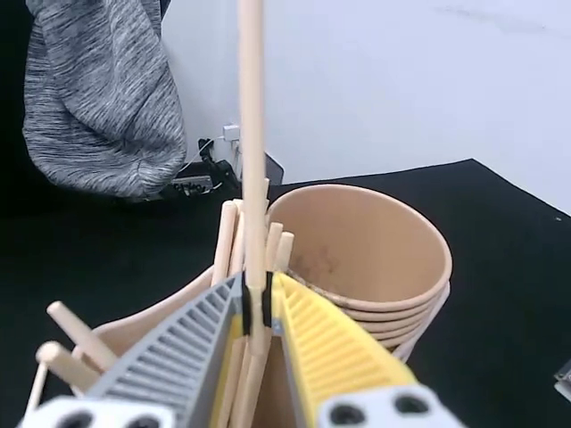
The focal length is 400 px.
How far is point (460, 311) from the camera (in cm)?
39.1
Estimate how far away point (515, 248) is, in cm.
48.8
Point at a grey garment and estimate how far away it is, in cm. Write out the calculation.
Pixel: (103, 131)
Endpoints: (24, 98), (177, 98)
Size in pixels = 177 - 24 = 153 px
Real size: about 16.3 cm
Depth = focal length * real size / size in pixels = 400 * 16.3 / 153 = 42.6 cm
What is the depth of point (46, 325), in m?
0.302
